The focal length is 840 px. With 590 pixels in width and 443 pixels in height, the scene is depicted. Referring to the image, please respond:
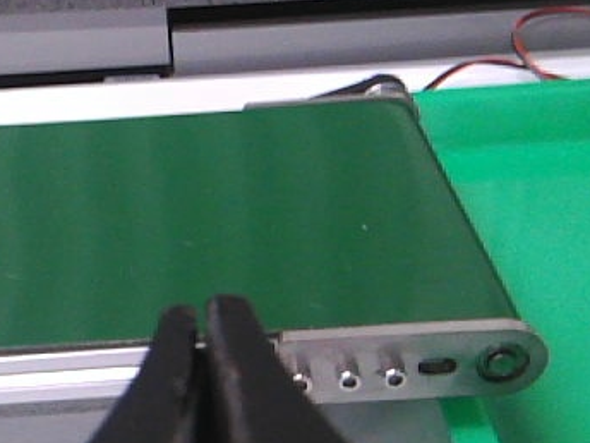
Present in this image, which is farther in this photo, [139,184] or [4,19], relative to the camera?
[4,19]

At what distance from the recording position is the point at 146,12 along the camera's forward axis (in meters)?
0.56

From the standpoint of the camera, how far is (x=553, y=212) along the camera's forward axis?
44.1 cm

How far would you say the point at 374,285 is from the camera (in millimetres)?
287

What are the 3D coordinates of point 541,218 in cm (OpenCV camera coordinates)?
(12.0, -0.2, 43.7)

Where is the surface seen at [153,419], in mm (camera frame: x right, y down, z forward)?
(-14, 19, 84)

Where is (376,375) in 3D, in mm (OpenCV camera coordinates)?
(24, 47, 272)

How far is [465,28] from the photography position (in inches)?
23.02

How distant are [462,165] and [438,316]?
213mm

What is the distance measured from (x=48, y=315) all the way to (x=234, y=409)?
0.663 ft

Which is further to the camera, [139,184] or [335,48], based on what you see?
[335,48]

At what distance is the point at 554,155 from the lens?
0.48m

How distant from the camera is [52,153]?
1.180 ft

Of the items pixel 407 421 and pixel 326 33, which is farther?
pixel 326 33

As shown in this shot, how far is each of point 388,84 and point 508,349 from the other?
0.553ft

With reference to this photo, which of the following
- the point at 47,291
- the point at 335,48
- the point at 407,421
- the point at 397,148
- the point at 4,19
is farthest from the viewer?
the point at 335,48

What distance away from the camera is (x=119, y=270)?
294 mm

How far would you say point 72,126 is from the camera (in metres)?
0.38

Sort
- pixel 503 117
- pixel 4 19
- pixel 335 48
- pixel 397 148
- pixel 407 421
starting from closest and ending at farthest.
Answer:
pixel 407 421 → pixel 397 148 → pixel 503 117 → pixel 4 19 → pixel 335 48

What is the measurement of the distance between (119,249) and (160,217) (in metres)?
0.02

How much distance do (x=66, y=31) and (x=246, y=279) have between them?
335mm

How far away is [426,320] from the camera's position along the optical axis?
0.27 metres

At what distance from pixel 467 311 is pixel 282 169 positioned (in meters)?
0.10
